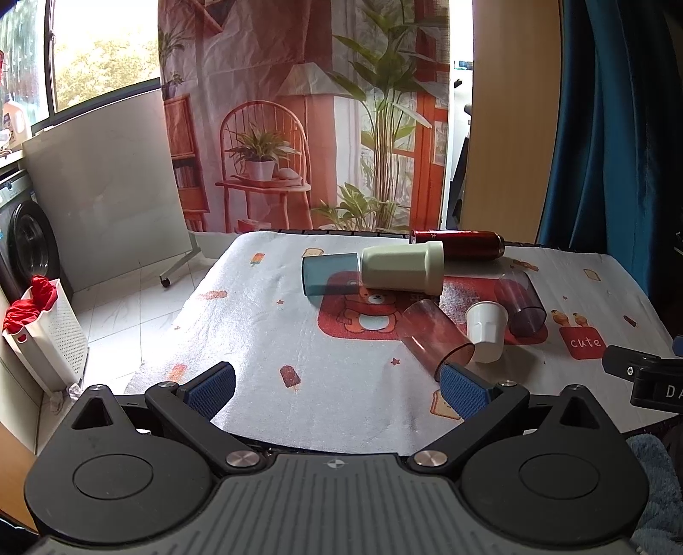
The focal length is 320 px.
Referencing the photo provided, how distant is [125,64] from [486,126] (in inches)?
91.66

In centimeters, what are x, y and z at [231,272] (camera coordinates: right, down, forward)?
(-20.9, -3.2, 59.3)

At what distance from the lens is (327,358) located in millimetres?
412

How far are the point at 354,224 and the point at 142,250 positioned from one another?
1.22m

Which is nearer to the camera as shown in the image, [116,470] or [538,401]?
[116,470]

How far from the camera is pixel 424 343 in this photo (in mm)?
370

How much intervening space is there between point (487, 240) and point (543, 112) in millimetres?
427

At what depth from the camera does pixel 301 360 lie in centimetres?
41.2

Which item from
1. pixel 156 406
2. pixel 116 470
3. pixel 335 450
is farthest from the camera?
pixel 335 450

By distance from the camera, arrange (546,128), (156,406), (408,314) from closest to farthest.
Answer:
(156,406)
(408,314)
(546,128)

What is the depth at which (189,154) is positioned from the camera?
1.22 metres

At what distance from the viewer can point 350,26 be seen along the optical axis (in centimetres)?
75.1

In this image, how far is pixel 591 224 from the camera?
60.7cm

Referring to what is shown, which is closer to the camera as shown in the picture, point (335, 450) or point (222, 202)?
point (335, 450)

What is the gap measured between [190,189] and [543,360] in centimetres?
147.6

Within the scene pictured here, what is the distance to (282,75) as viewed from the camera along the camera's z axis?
3.002ft

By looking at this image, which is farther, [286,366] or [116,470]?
[286,366]

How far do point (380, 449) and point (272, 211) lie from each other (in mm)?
1111

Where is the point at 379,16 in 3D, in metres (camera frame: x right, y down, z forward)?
(0.124, -0.835, 0.705)

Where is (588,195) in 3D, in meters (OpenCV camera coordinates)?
(0.608, -0.227, 0.577)

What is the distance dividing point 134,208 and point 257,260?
1264 millimetres

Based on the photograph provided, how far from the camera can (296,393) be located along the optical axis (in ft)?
1.20

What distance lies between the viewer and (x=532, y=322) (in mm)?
406
